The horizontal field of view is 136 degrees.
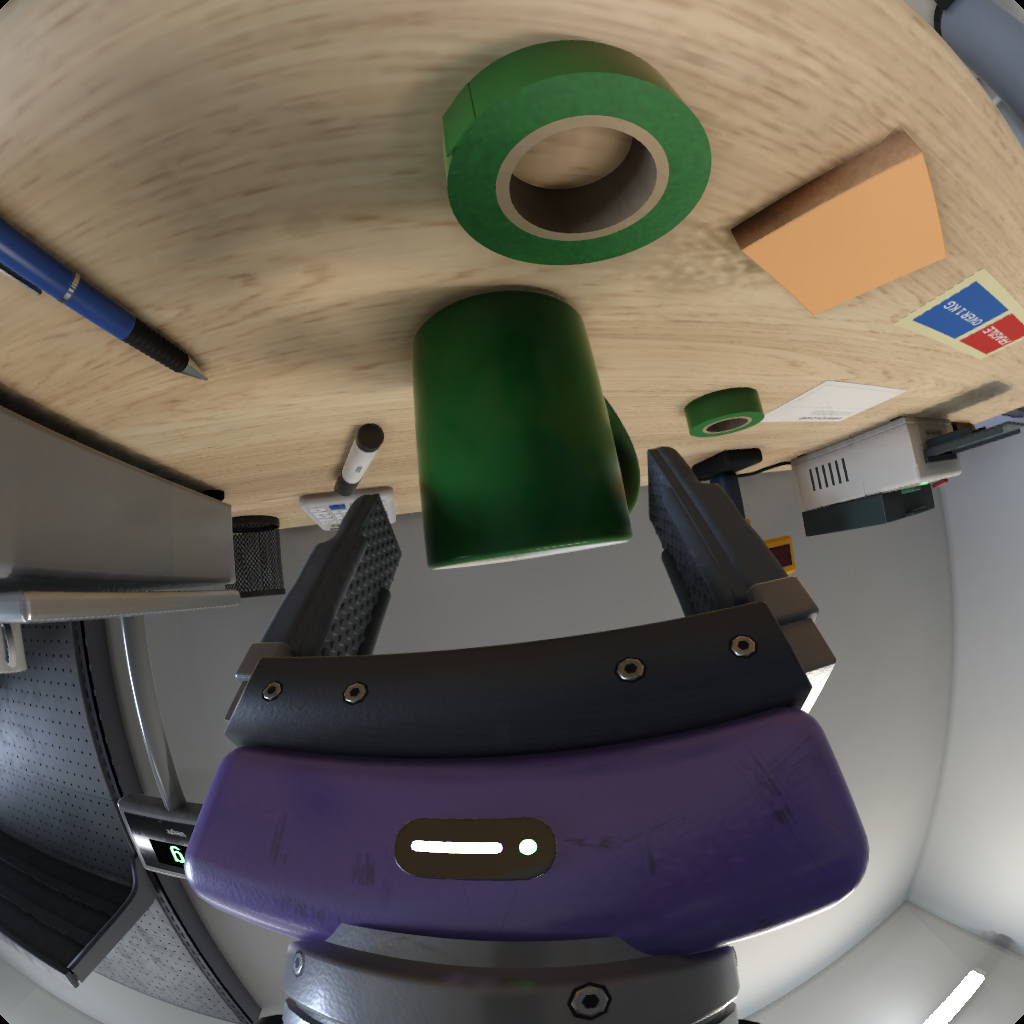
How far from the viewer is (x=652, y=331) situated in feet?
0.616

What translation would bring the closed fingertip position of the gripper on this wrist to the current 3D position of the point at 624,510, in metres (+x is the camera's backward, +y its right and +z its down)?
(0.005, 0.038, 0.002)

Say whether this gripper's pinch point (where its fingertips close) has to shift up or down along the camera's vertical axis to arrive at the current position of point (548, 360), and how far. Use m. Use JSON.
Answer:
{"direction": "up", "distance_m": 0.048}

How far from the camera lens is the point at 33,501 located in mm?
108

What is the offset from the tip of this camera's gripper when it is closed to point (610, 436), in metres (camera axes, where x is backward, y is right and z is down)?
(0.000, 0.035, -0.025)

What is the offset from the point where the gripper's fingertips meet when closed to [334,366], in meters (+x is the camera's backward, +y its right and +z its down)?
(-0.025, -0.082, -0.064)

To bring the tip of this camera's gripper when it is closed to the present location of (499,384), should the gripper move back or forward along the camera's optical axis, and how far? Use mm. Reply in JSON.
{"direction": "back", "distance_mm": 18}

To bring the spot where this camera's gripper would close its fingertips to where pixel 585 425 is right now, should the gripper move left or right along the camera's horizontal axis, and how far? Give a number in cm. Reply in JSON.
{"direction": "right", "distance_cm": 2.3}

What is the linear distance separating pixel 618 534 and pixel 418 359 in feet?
0.321

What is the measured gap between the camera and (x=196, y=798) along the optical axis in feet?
1.605

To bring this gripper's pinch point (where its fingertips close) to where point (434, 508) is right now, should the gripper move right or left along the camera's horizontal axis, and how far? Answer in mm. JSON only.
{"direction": "left", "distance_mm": 27}

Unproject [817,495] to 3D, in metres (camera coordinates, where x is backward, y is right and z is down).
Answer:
(-0.545, 0.465, -0.025)

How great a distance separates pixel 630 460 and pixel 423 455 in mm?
108

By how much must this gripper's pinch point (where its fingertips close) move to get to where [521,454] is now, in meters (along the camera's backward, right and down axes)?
(0.022, 0.001, -0.015)

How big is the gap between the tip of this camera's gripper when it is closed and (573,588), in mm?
512

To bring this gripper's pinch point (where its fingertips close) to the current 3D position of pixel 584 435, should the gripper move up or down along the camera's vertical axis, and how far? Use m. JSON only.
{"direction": "up", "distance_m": 0.022}

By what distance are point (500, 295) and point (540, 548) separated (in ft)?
0.294

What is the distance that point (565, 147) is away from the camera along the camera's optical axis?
8.2cm

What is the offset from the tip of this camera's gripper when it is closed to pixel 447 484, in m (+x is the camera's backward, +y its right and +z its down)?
(0.014, -0.022, -0.006)

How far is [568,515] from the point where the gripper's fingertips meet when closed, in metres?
0.028
